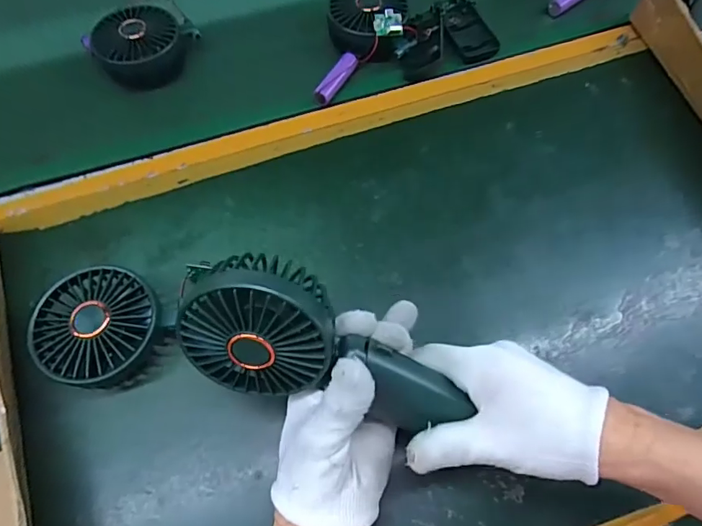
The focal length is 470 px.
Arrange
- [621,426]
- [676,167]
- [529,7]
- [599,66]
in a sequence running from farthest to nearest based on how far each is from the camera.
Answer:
[529,7] > [599,66] > [676,167] > [621,426]

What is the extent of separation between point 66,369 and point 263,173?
0.229 meters

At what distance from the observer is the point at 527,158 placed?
0.461m

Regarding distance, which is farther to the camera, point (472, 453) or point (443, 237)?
point (443, 237)

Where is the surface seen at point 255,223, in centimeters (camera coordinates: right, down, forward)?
(-8.5, -3.5, 42.3)

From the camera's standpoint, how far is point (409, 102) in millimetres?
481

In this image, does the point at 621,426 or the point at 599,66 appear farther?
the point at 599,66

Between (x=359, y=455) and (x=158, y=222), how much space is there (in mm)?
266

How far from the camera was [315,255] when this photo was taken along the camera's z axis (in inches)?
16.08

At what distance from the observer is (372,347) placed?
28.0cm

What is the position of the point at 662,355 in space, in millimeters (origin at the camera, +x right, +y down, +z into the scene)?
(250, 74, 380)

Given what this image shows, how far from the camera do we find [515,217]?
0.436 m

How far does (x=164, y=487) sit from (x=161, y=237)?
0.200 meters

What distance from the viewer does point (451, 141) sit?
0.470 meters

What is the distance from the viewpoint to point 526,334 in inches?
15.17

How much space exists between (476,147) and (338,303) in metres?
0.212

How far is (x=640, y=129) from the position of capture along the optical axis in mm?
474

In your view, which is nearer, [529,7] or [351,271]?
[351,271]

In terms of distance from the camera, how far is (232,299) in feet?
0.919

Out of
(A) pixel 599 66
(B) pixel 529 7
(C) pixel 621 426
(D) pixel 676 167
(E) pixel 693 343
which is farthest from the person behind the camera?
(B) pixel 529 7

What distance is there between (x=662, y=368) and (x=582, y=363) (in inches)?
2.56

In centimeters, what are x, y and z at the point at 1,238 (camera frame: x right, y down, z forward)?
(-30.1, -2.1, 40.8)

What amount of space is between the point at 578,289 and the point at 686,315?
0.086 metres
